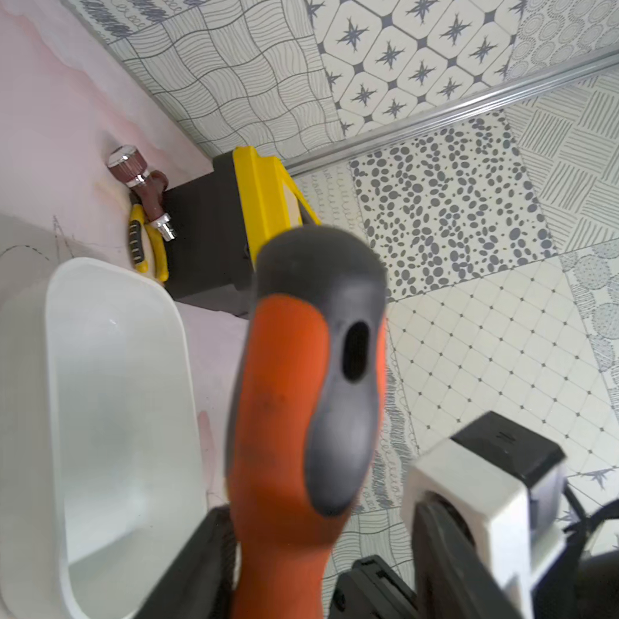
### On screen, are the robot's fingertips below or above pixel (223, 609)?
above

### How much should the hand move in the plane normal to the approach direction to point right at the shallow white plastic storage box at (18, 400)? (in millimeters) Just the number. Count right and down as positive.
[-198, 79]

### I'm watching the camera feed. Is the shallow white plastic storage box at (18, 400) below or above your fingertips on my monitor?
above

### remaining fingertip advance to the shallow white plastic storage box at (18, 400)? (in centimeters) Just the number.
13.9

